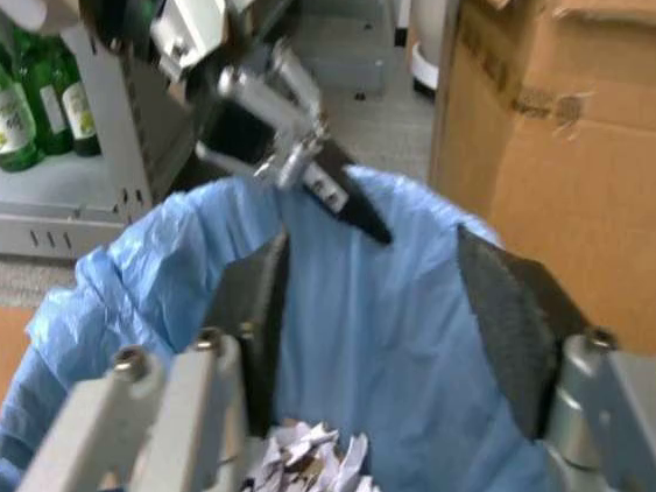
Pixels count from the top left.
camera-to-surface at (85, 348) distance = 173 mm
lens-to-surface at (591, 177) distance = 417 mm
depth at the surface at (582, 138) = 401 mm
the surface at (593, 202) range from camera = 427 mm
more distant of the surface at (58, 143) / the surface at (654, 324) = the surface at (58, 143)
